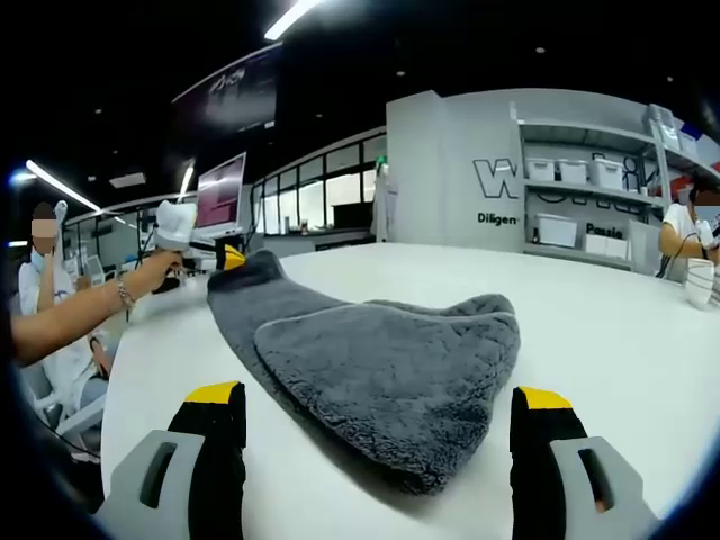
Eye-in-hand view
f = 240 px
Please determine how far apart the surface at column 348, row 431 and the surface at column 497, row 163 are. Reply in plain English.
A string stretched from the surface at column 348, row 431 to the surface at column 497, row 163 would measure 2.86 meters.
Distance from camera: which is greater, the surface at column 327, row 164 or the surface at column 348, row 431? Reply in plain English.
Between the surface at column 327, row 164 and the surface at column 348, row 431, the object deeper in the scene is the surface at column 327, row 164.
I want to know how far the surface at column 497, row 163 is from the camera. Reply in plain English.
The surface at column 497, row 163 is at a depth of 2.17 meters.
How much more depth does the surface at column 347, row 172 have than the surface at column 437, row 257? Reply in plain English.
From the viewpoint, the surface at column 347, row 172 is farther than the surface at column 437, row 257 by approximately 3.46 meters.
